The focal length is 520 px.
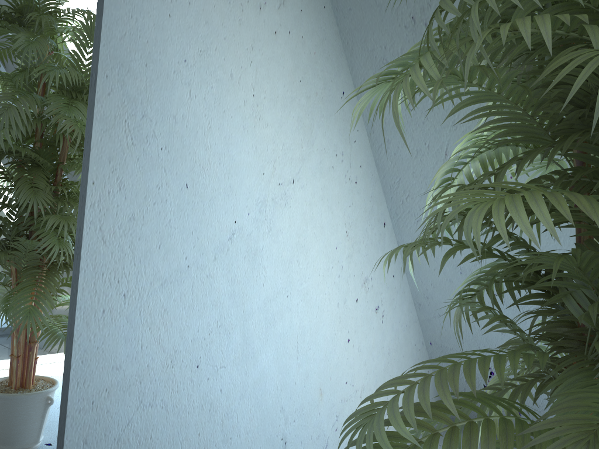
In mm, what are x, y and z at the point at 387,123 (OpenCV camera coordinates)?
(350, -401, 2061)

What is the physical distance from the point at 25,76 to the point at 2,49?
0.06 metres

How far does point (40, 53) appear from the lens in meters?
1.13

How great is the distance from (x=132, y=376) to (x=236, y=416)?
0.43m

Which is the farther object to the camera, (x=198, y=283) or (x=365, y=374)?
(x=365, y=374)

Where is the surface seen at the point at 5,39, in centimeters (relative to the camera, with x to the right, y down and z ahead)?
(-61, -38, 108)

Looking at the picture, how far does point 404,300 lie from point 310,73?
3.89 ft

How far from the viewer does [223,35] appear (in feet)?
4.98

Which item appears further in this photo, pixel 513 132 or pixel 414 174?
pixel 414 174

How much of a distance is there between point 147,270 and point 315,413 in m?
0.96

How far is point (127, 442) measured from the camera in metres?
1.33

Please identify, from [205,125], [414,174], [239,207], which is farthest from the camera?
[414,174]

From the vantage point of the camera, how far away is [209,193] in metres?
1.50

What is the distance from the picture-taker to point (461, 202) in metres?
0.60

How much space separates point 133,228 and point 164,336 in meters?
0.31

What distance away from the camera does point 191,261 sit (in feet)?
4.80

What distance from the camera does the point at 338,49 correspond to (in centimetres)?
197

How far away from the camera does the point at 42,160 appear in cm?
115

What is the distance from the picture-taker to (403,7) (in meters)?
1.77

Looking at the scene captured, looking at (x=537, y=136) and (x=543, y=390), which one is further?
(x=537, y=136)

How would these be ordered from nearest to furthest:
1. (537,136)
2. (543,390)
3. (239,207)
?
1. (543,390)
2. (537,136)
3. (239,207)

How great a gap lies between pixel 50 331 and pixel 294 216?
0.88m

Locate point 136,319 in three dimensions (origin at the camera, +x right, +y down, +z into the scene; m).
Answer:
(-0.42, 0.24, 1.33)
